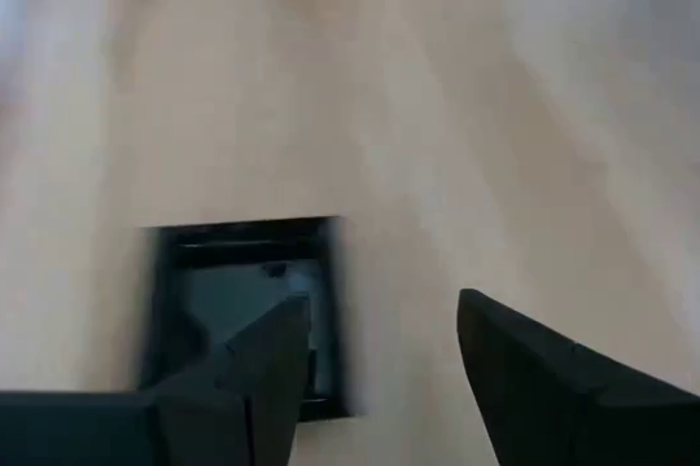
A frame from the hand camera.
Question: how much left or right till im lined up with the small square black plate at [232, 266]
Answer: Left by 4.7 cm

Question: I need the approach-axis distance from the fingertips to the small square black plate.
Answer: 3.2 cm

